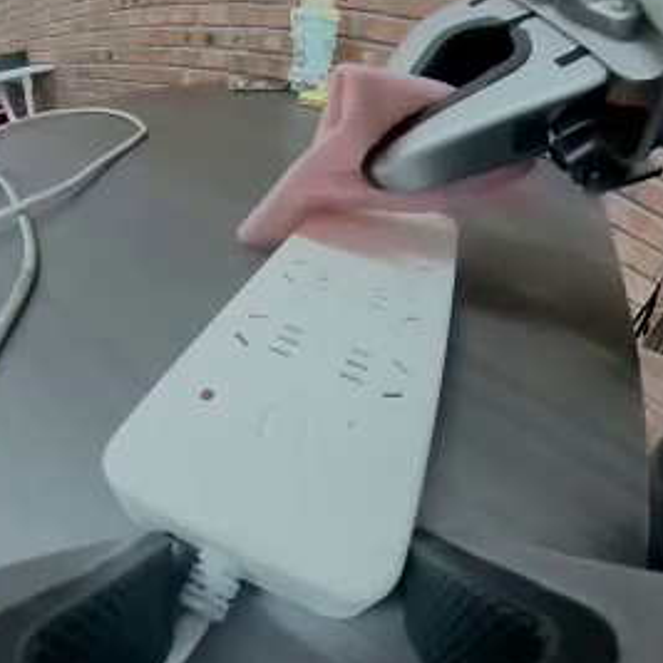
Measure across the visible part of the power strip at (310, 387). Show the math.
Real size ≈ 8.3 cm
Edges: (193, 345), (433, 432)
Size in the image = √((433 − 193)² + (432 − 345)²) = 255 px
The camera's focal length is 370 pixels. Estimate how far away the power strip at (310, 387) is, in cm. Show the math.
Distance = focal length × real size / size in the image = 370 × 8.3 / 255 = 12.0 cm
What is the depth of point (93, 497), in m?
0.11
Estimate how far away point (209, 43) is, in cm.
86.1
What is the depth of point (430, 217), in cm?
22.1
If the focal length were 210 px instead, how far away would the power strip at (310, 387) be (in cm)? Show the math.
Distance = focal length × real size / size in the image = 210 × 8.3 / 255 = 6.8 cm
